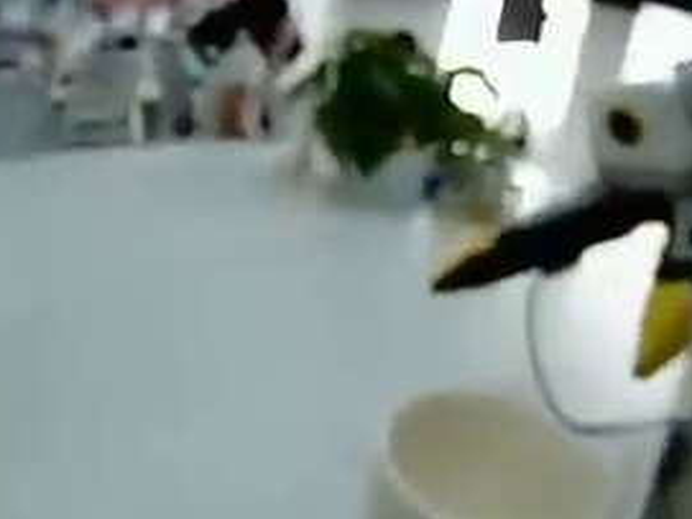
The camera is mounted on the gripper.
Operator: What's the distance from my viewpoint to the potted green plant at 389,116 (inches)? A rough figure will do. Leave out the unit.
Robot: 34
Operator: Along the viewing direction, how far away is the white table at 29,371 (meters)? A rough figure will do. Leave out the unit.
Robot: 0.33
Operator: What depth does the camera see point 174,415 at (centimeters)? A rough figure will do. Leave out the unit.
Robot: 31
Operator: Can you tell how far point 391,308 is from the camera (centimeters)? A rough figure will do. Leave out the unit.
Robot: 53
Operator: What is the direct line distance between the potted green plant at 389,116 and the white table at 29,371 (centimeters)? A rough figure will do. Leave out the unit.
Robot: 68
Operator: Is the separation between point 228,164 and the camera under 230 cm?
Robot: Yes.
